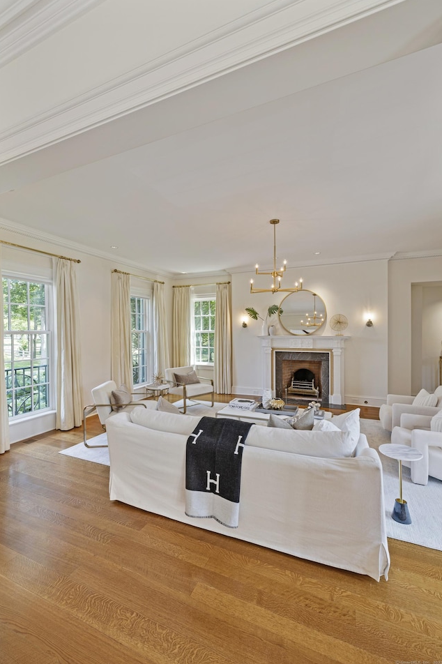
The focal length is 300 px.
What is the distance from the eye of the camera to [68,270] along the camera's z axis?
4828mm

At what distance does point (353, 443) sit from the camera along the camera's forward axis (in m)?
2.08

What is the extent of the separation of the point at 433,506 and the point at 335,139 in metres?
3.14

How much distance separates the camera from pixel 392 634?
1506mm

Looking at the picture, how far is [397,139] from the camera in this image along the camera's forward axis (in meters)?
2.34

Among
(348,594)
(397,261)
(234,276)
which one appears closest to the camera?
(348,594)

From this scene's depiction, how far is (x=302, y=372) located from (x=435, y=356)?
2.85 metres

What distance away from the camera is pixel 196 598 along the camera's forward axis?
5.64 ft

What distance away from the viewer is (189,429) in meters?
2.41

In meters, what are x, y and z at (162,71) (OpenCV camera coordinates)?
(-0.24, -1.04, 1.19)

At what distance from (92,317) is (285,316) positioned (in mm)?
3924

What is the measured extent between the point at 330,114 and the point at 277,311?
4656 mm

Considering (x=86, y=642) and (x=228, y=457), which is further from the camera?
(x=228, y=457)

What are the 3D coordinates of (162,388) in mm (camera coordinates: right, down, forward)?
(-1059, 1036, 5435)

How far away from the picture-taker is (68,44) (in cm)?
140

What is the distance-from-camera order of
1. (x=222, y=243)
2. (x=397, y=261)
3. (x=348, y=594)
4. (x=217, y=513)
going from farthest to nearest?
(x=397, y=261) > (x=222, y=243) > (x=217, y=513) > (x=348, y=594)

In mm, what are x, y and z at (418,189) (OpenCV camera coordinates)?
(2100, -1514, 3159)

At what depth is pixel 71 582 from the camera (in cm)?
184

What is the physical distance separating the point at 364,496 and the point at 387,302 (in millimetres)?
4889

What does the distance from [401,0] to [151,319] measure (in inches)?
262

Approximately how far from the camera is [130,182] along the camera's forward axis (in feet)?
9.60

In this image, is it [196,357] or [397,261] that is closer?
[397,261]

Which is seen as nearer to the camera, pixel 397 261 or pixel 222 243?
pixel 222 243
